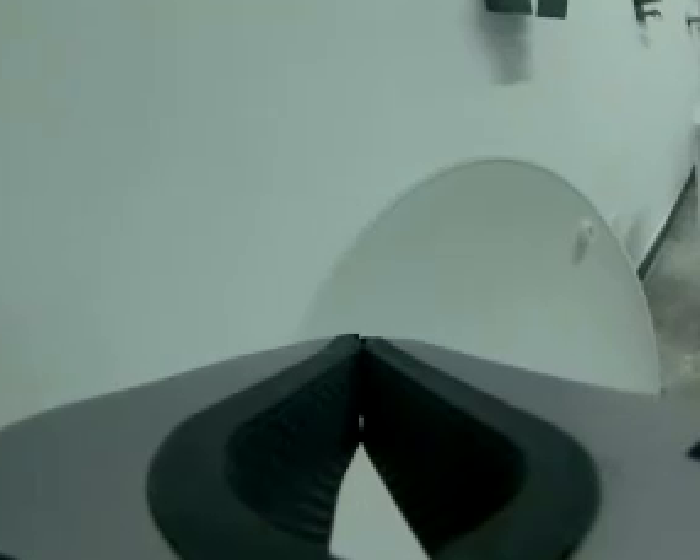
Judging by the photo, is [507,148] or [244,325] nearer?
[244,325]

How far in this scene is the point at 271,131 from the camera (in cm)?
39.3

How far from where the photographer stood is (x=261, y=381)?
0.094 metres

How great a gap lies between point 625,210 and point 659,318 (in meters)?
0.410

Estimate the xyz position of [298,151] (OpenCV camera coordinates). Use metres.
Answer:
(-0.063, -0.150, 0.418)

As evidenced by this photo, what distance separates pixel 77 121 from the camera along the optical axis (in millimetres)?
287

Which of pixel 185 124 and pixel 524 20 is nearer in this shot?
pixel 185 124

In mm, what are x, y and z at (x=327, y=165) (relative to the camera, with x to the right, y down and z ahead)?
(-28, -140, 444)

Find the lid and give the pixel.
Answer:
[517,266]

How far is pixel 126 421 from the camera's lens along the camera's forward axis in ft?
0.222

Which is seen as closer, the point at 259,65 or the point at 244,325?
the point at 259,65

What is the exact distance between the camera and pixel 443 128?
53.1cm

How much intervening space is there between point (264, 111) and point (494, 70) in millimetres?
452

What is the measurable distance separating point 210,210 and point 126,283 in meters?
0.116

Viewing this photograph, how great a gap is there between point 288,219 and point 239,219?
0.197ft

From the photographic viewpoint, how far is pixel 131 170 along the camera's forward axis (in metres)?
0.329

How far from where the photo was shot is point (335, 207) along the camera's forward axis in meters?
0.465

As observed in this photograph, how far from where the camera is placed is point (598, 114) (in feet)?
2.711
